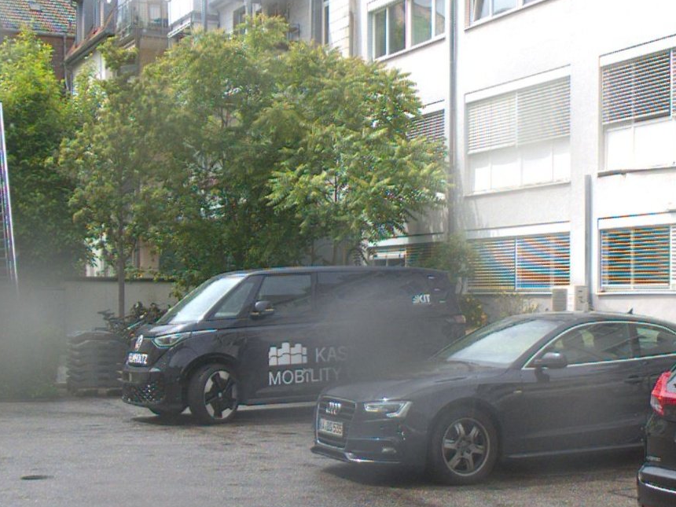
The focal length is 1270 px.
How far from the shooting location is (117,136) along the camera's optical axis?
27672mm

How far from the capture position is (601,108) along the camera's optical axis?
2543cm

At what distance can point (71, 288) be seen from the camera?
106ft

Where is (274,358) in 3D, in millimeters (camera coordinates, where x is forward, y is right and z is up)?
(16083, -801, -1269)

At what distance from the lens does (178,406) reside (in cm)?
1560

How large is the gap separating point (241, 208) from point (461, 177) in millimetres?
5345

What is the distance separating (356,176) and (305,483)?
1744 cm

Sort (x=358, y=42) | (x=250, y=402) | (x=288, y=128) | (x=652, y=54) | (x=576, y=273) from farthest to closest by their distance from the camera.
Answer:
1. (x=358, y=42)
2. (x=288, y=128)
3. (x=576, y=273)
4. (x=652, y=54)
5. (x=250, y=402)

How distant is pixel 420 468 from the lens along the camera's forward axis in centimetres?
1055

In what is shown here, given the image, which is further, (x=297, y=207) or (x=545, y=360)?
(x=297, y=207)

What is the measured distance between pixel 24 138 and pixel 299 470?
2239 centimetres

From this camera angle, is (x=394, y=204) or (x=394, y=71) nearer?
(x=394, y=71)

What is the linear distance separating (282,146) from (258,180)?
95cm

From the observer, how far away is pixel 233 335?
15845 mm

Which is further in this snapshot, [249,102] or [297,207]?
[249,102]

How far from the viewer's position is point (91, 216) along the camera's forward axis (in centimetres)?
2756

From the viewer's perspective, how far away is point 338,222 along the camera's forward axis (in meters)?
29.9

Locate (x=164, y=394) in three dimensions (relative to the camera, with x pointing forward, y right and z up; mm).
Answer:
(15567, -2136, -1645)

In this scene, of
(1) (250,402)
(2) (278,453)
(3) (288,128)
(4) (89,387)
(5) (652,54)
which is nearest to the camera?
(2) (278,453)

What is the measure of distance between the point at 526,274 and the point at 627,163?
4.21 m

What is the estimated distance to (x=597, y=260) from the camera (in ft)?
83.2

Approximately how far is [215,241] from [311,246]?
153 inches

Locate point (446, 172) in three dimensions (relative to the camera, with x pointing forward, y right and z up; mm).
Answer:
(27874, 2360, 1682)
